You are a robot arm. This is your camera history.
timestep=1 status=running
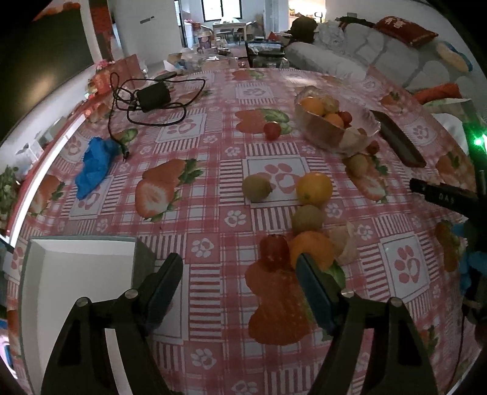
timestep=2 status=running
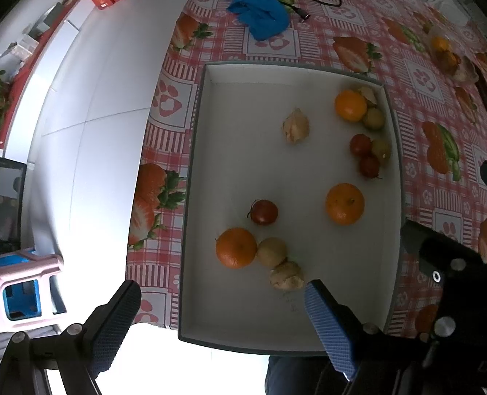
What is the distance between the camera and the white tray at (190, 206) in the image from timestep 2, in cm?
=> 19.8 cm, roughly.
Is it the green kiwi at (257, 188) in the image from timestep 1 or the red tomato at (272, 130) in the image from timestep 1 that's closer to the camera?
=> The green kiwi, by the look of it.
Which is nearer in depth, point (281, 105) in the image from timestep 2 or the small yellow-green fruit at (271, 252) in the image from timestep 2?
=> That's the small yellow-green fruit at (271, 252) in the image from timestep 2.
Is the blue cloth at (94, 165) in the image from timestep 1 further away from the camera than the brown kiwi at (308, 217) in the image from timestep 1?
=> yes
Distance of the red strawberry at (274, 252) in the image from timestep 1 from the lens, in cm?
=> 13.5 cm.
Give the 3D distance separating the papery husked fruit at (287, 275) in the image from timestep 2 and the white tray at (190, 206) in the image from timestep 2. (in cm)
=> They're about 10.5 cm apart.
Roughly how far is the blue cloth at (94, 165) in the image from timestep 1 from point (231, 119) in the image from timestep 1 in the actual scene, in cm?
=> ~22.3 cm
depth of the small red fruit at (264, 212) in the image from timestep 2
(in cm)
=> It's 19.6 cm away.
